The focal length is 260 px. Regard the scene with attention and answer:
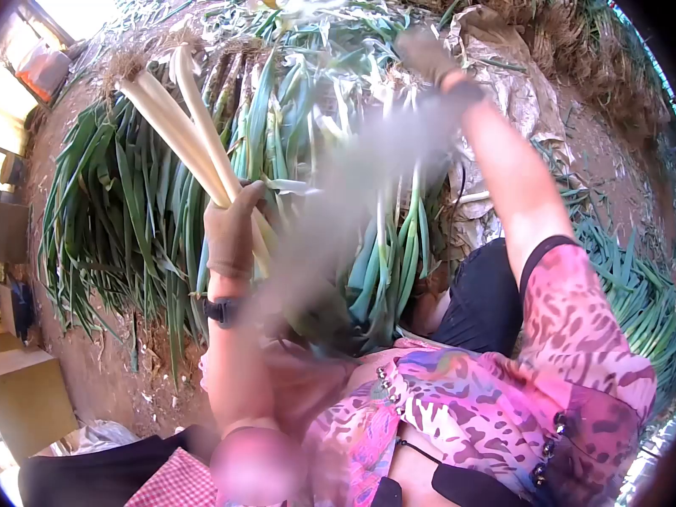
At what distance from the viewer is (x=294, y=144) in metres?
0.582

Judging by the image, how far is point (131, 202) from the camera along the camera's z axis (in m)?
0.431

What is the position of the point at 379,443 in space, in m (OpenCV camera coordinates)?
(0.041, 0.175, 0.191)

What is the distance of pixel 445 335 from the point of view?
1.663 feet

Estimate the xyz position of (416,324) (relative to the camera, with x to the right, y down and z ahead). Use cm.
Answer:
(26.4, 23.7, 82.0)

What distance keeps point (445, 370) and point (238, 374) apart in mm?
240

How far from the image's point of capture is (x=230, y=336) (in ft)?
0.898

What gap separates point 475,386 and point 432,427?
0.190 feet

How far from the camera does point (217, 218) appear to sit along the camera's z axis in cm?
28.2

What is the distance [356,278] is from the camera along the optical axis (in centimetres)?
56.9

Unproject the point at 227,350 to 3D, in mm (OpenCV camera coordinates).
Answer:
(-129, 114, 270)

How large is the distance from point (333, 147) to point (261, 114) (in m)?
0.291

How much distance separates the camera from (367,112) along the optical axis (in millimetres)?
622

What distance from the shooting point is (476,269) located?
47.3 cm

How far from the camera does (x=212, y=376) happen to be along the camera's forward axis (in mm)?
269
